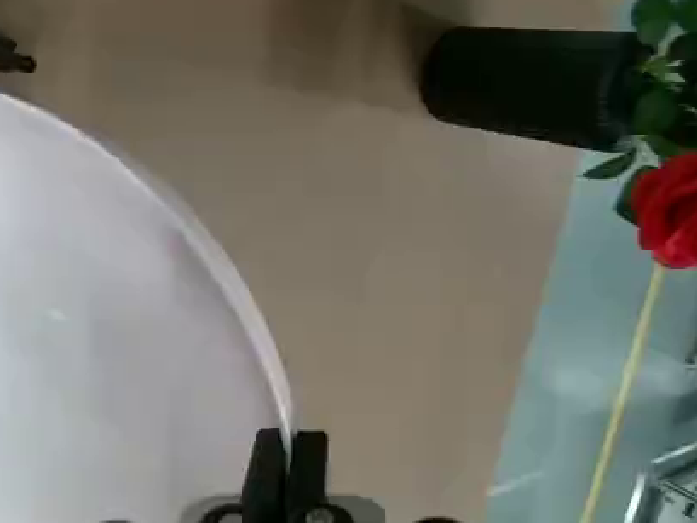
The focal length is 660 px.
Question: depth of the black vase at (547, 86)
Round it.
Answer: Roughly 53 cm.

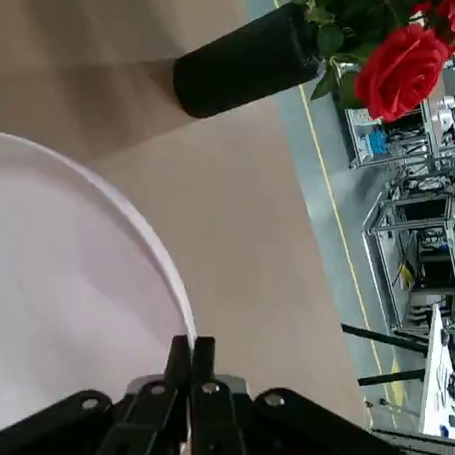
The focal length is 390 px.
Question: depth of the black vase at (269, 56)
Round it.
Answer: Roughly 47 cm.

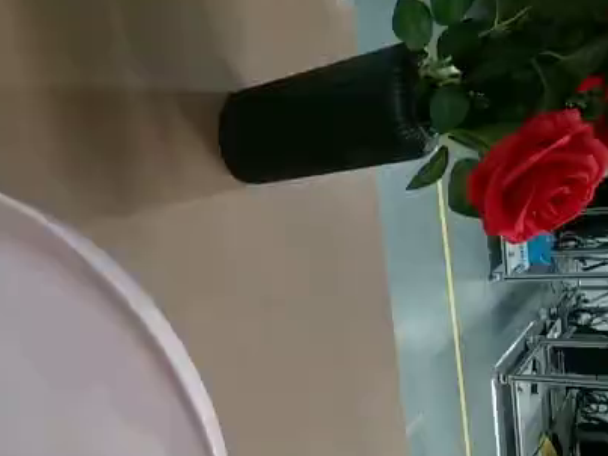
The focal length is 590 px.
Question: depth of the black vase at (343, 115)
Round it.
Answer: Roughly 49 cm.

